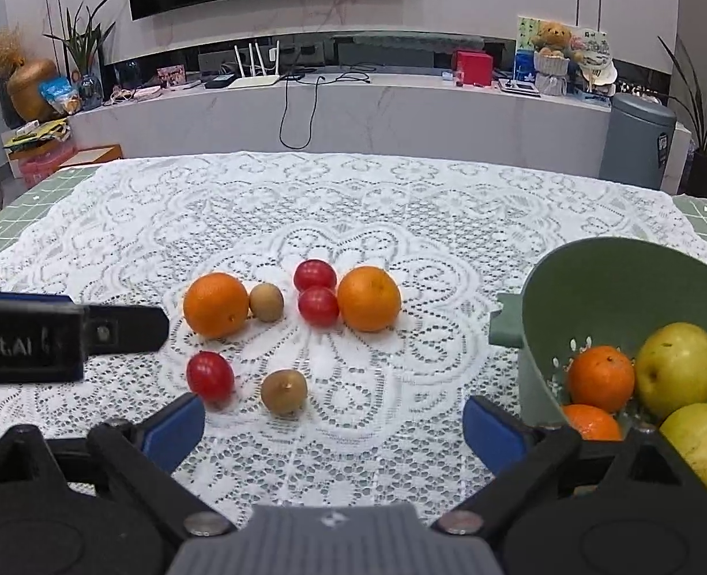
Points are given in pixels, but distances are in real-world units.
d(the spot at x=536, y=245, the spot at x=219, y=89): 1.5 metres
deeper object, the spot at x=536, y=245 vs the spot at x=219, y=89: the spot at x=219, y=89
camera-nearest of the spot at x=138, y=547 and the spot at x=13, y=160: the spot at x=138, y=547
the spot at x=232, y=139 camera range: 1.6 metres
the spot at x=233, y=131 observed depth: 1.6 metres
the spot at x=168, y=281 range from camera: 0.4 metres
